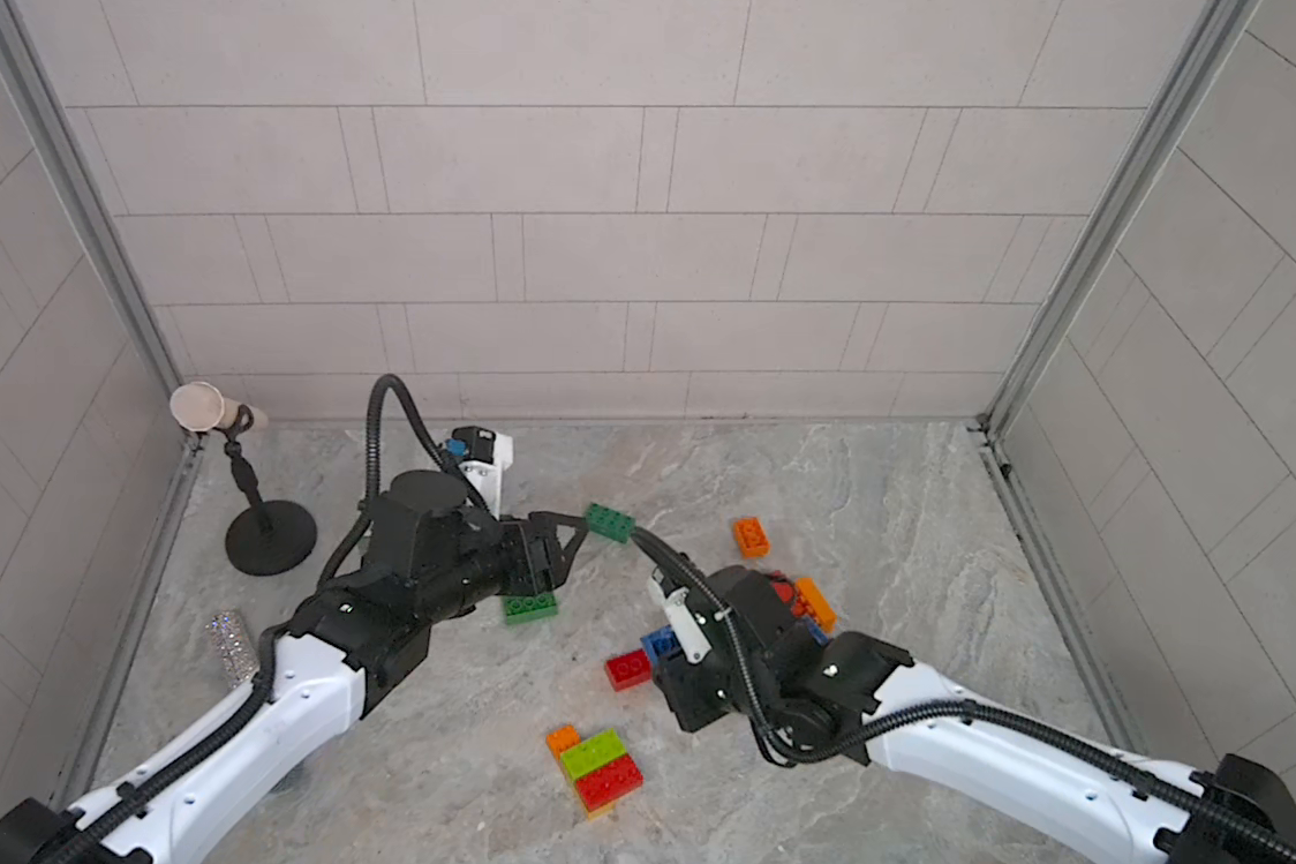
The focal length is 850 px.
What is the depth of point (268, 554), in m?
1.047
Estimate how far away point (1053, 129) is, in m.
0.931
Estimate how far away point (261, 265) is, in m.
1.047
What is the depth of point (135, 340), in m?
1.083
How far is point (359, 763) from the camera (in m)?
0.890
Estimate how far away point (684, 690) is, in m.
0.731
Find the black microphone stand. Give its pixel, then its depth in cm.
(271, 538), 106.6 cm
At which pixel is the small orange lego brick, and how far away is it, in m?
(753, 543), 1.064 m
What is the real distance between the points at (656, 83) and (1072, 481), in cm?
71.7
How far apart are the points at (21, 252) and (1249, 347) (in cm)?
121.9
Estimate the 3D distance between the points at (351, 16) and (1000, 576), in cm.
96.4
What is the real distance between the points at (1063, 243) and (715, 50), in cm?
50.3
